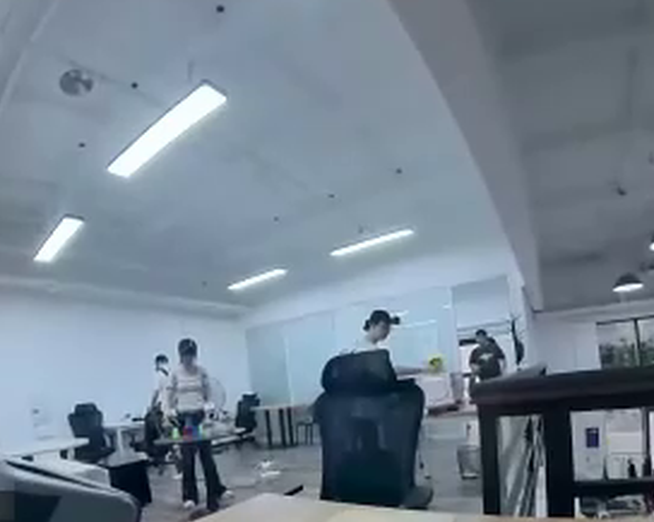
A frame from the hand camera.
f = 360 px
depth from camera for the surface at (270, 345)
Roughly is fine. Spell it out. twenty feet
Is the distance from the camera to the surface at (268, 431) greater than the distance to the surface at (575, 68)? yes
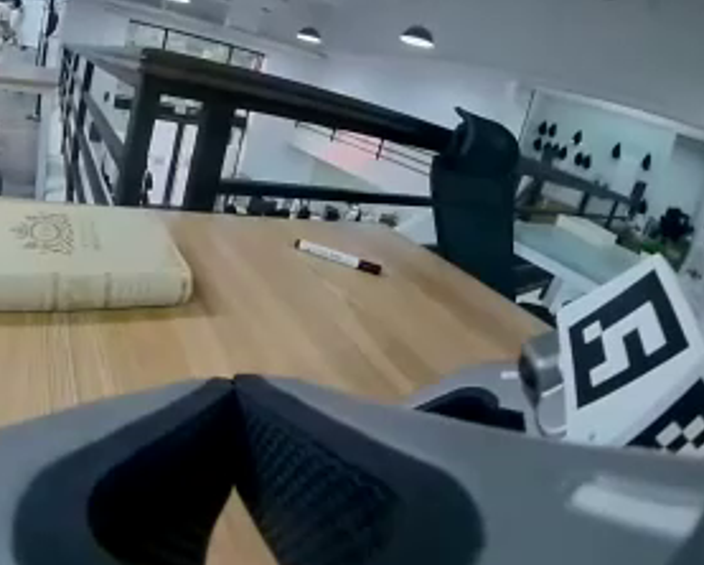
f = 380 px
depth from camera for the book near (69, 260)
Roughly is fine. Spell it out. one foot
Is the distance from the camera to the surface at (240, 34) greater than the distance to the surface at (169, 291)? yes
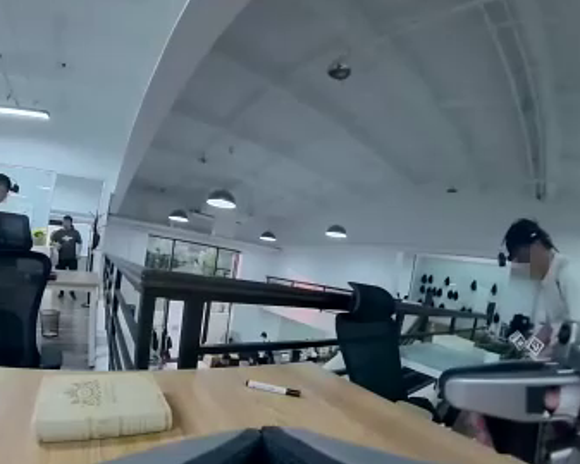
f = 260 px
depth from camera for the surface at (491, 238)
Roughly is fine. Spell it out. sixteen feet
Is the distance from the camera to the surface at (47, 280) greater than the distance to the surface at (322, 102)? no
